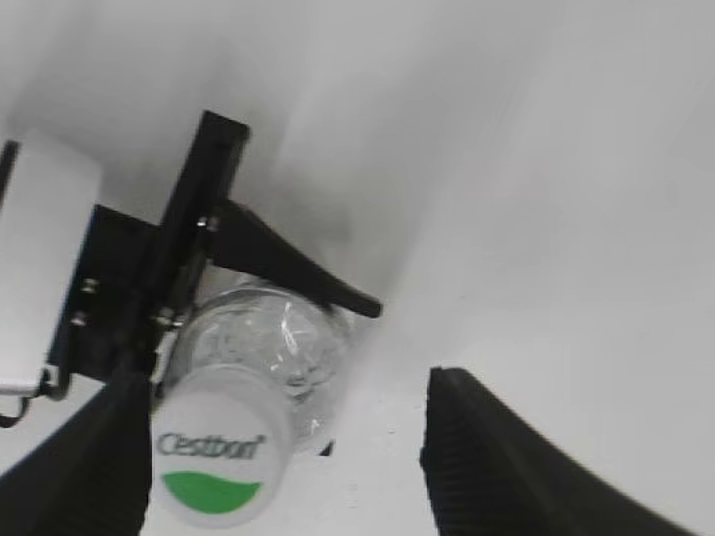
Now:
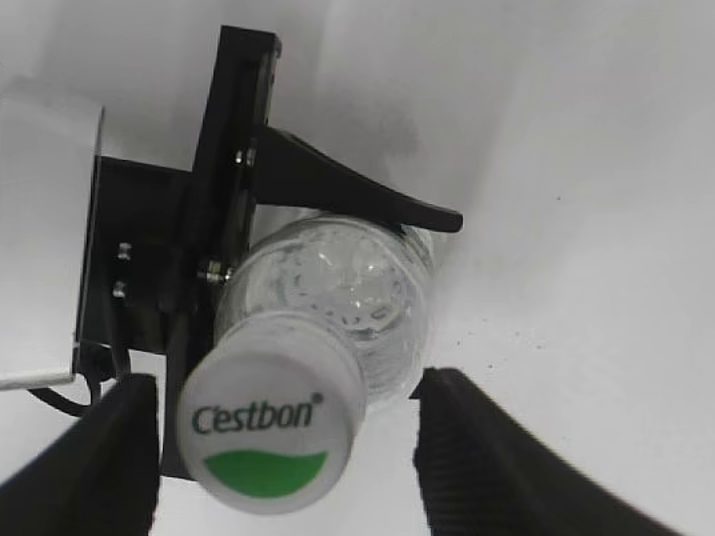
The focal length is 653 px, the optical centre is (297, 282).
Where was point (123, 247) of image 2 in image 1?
[89, 282]
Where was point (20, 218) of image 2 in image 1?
[20, 248]
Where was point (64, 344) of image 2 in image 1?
[35, 361]
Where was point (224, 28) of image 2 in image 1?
[207, 113]
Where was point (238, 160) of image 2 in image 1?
[200, 224]
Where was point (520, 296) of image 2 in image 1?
[420, 376]
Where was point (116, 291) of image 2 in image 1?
[75, 320]
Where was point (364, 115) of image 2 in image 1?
[311, 201]
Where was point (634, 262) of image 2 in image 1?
[514, 361]
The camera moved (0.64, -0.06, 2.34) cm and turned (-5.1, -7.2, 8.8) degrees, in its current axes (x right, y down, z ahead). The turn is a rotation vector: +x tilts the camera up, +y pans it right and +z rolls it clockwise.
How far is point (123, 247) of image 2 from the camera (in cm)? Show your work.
Same point in image 1: (89, 282)
Lens distortion: small
Corrected for the turn = (89, 282) rotated by (5.1, 7.2, -8.8) degrees = (174, 250)
Disparity in x = 174 - 123 = 51 px
Pixels from centre = 174 - 297 = -123 px
Depth = (focal length · move right - pixels from centre · move ahead) / disparity = (653 · 0.64 - (-123) · 2.34) / 51 = (417.92 - (-287.82)) / 51 = 705.74 / 51 = 13.8 cm
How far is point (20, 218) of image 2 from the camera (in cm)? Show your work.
Same point in image 1: (20, 248)
Lens distortion: small
Corrected for the turn = (20, 248) rotated by (5.1, 7.2, -8.8) degrees = (105, 227)
Disparity in x = 105 - 20 = 85 px
Pixels from centre = 105 - 297 = -192 px
Depth = (focal length · move right - pixels from centre · move ahead) / disparity = (653 · 0.64 - (-192) · 2.34) / 85 = (417.92 - (-449.28)) / 85 = 867.2 / 85 = 10.2 cm
